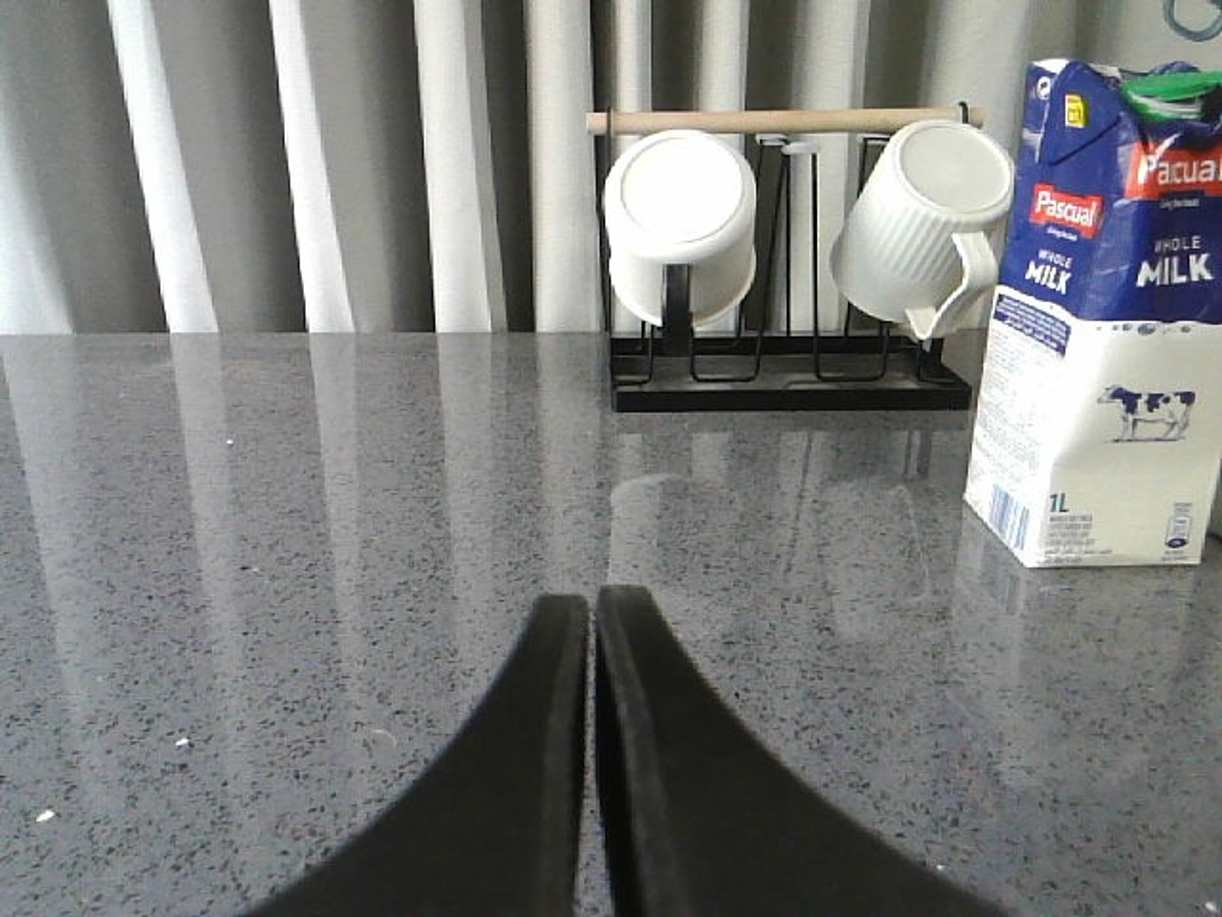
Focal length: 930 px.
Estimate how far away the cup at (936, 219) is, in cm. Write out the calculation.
Real span: about 11.8 cm
Edge pixels: (886, 320), (980, 132)
Span in pixels = sqrt((980 - 886)^2 + (320 - 132)^2) = 210 px
Distance = focal length * real span / span in pixels = 930 * 11.8 / 210 = 52.3 cm
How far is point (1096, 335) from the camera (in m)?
0.367
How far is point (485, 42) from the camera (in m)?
0.711
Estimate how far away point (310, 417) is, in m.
0.590
